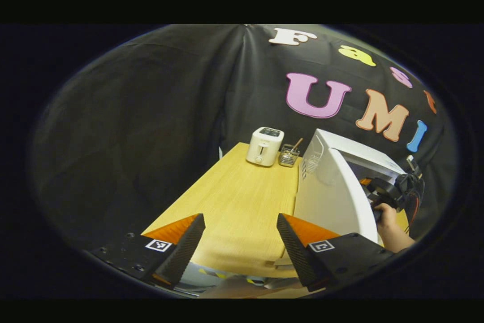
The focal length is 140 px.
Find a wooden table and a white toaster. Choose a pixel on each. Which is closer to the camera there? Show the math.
Wooden table: at (233, 197), depth ~ 46.2 cm
White toaster: at (265, 146), depth ~ 59.0 cm
Depths: 46.2 < 59.0
Closer to the camera: wooden table
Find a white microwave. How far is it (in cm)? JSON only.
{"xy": [313, 165], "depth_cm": 45.4}
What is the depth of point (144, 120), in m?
0.376
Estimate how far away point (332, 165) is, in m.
0.294
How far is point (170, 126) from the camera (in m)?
0.494
